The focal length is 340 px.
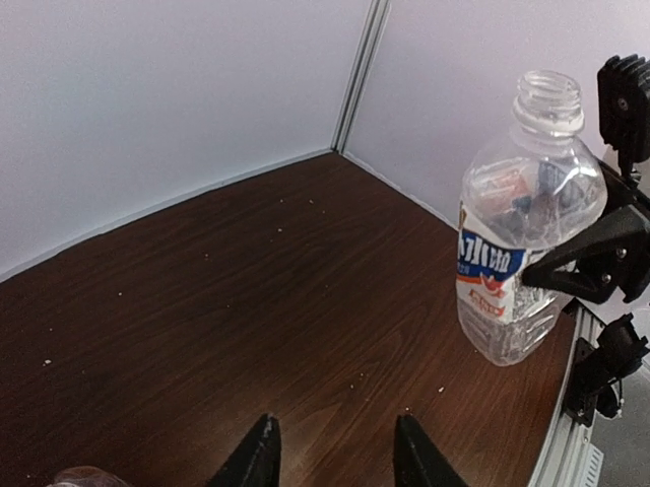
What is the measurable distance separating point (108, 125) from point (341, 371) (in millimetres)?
476

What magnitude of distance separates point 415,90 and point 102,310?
2.409ft

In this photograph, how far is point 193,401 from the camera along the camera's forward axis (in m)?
0.332

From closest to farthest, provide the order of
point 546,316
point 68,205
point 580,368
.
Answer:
point 546,316
point 68,205
point 580,368

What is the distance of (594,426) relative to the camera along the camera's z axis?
403 millimetres

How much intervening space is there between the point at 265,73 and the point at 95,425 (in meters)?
0.614

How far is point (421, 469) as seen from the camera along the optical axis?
0.063 m

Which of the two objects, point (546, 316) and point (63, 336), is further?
point (63, 336)

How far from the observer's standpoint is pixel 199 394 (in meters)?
0.340

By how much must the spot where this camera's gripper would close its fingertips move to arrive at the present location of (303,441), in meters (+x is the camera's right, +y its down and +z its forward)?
(-0.034, 0.151, 0.238)

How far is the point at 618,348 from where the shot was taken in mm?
383

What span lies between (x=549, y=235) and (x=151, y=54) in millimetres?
520

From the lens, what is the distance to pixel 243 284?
472 mm

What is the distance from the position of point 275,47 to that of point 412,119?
351 millimetres

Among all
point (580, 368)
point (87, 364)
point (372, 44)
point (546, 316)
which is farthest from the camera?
point (372, 44)

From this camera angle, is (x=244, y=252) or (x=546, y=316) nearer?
(x=546, y=316)

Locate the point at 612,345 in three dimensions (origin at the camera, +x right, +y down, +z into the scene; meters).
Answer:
(0.430, 0.141, 0.393)

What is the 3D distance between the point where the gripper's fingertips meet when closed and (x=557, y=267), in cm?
13.7

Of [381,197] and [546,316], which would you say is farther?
[381,197]

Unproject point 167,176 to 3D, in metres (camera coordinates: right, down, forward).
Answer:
(-0.292, -0.136, 0.540)

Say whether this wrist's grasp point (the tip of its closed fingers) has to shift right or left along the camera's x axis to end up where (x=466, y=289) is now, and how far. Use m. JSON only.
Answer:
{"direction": "right", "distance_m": 0.070}

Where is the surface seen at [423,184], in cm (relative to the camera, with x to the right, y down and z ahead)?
(21.2, -16.6, 78.5)

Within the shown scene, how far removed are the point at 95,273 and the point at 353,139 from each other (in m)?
0.686

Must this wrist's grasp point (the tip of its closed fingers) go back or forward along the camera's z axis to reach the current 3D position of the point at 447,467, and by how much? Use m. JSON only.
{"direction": "back", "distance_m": 0.029}

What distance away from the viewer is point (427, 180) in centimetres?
77.4

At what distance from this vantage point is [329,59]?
2.186 ft

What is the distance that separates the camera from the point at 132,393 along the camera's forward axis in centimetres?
31.5
